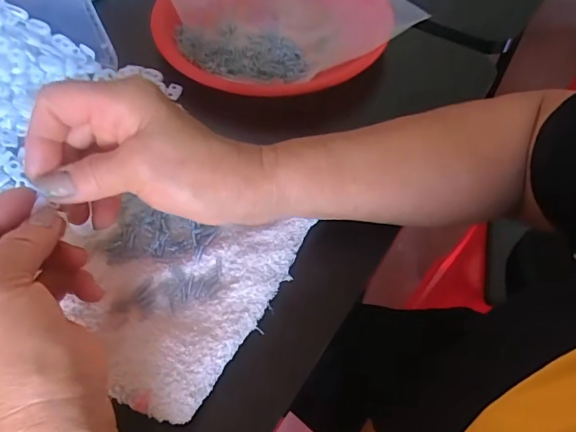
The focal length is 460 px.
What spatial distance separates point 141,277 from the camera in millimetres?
311

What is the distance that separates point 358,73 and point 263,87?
0.09 meters

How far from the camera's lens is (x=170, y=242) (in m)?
0.33

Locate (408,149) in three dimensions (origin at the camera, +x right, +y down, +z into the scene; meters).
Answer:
(0.078, -0.042, 0.309)

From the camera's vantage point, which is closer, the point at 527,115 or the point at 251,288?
the point at 251,288

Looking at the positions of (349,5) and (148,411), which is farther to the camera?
(349,5)

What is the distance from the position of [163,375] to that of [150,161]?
124mm

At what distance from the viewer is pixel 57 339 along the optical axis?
0.21 meters

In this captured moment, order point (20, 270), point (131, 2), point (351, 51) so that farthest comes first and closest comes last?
point (131, 2)
point (351, 51)
point (20, 270)

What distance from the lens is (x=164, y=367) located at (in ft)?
0.88

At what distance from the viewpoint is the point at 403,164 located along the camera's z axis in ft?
1.00

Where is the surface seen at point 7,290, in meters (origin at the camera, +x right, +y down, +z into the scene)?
(-0.128, 0.035, 0.208)

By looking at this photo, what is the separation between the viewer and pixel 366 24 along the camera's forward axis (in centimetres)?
47.5

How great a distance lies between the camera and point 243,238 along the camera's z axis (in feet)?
1.05

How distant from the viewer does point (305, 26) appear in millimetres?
499

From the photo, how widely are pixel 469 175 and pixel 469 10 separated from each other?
40.4 centimetres

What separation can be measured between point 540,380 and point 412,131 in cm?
17.4

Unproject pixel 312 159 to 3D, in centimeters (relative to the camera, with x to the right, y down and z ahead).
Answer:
(1.4, -3.3, 28.4)

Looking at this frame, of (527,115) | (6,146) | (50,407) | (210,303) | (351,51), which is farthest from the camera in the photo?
(351,51)

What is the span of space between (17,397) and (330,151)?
210 millimetres

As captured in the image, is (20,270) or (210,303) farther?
(210,303)

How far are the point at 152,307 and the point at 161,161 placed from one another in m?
0.11

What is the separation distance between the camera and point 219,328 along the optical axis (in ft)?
0.94
